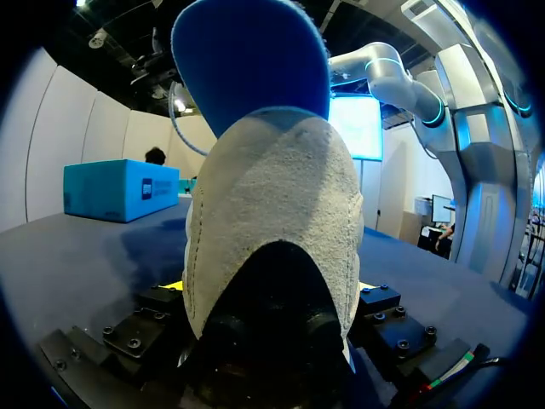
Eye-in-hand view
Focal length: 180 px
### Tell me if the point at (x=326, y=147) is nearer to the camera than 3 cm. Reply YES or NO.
NO.

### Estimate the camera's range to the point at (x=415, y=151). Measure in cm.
222.8 cm.

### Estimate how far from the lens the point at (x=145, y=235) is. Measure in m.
0.259 m.

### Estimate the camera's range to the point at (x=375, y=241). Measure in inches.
13.5 in.

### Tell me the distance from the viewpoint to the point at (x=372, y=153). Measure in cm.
138.1 cm.

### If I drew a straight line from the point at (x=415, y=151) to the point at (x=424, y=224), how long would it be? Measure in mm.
1252 mm.

